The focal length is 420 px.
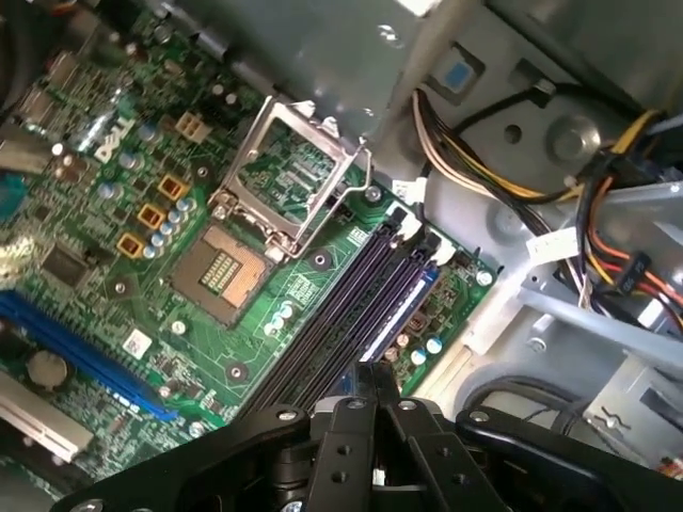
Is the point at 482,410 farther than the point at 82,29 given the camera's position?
No

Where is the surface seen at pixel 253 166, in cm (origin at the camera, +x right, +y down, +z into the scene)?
(-4.5, -4.8, 21.4)

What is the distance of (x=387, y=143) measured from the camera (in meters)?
0.22

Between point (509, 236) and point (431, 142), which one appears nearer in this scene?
point (431, 142)

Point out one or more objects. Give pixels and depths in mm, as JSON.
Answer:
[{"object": "ram", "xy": [412, 293], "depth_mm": 199}, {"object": "open CPU socket", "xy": [231, 271], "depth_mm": 219}]

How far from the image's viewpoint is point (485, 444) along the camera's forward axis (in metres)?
0.10

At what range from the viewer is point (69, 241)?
0.717 ft

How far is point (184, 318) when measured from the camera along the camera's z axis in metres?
0.22

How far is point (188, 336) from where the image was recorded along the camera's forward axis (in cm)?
22.3

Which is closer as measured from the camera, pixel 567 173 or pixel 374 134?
pixel 374 134

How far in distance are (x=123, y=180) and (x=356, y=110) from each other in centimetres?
13.4

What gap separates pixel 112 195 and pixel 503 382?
0.755ft

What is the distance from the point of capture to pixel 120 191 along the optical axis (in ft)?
0.70

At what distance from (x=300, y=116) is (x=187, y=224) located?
0.08m

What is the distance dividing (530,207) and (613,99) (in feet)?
0.23

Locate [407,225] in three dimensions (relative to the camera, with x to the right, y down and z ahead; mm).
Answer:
(31, -17, 201)

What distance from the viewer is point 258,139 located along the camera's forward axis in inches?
7.71

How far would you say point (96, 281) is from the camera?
0.722 ft
